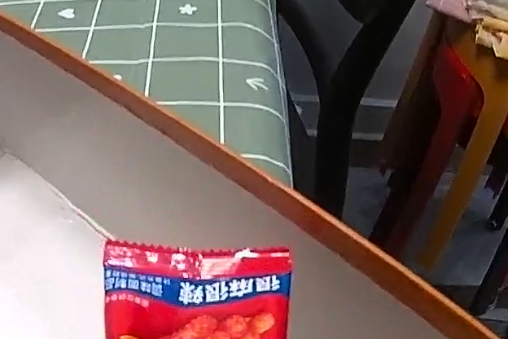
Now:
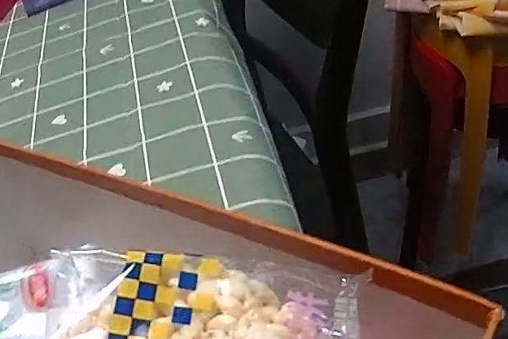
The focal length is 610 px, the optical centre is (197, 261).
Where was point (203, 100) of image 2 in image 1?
[225, 35]
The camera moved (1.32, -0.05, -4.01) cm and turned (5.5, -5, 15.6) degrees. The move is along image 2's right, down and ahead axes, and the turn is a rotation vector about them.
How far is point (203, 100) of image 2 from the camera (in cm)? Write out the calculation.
In image 1: (225, 35)
Lens distortion: too large to triangulate
Depth by eye ≈ 48.5 cm
